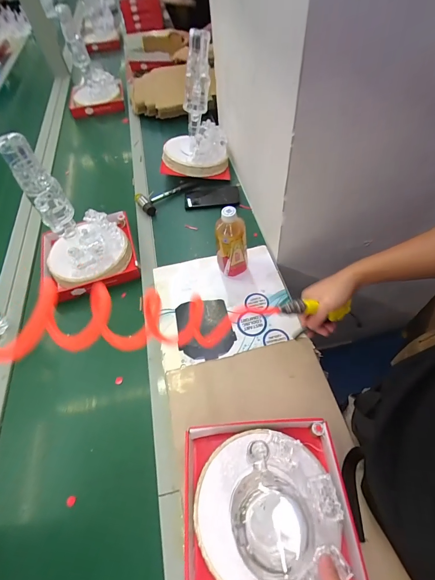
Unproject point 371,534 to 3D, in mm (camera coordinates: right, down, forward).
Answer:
(228, 362, 439)

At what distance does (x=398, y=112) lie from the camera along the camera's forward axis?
1.744 feet

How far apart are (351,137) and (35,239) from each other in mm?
839

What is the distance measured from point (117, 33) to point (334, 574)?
2.77 meters

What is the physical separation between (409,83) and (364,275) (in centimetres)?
31.4

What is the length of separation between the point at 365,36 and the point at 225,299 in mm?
501

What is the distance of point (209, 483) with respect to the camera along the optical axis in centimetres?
45.8

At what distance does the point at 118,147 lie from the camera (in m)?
1.49

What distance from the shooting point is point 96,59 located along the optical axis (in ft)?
6.62

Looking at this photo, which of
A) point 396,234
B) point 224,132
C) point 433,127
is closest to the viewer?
point 433,127

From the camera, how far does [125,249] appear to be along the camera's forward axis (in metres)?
0.79

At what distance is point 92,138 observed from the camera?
1501 millimetres

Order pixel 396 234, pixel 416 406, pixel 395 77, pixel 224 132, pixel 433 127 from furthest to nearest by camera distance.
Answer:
pixel 224 132 → pixel 396 234 → pixel 433 127 → pixel 395 77 → pixel 416 406

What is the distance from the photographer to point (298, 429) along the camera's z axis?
0.53 metres

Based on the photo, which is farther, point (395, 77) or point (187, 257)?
point (187, 257)

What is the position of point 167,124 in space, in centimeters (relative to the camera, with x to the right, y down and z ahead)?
(-20.6, -67.7, 121.1)

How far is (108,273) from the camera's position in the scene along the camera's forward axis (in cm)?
75.7

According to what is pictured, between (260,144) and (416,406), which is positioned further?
(260,144)

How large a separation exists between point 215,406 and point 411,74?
0.64 meters

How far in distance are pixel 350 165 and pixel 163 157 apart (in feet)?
1.91

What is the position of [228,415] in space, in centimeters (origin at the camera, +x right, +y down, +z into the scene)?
(2.1, 23.6, 55.8)

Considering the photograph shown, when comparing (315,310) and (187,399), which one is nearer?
(315,310)

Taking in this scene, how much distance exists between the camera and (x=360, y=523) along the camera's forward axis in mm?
447
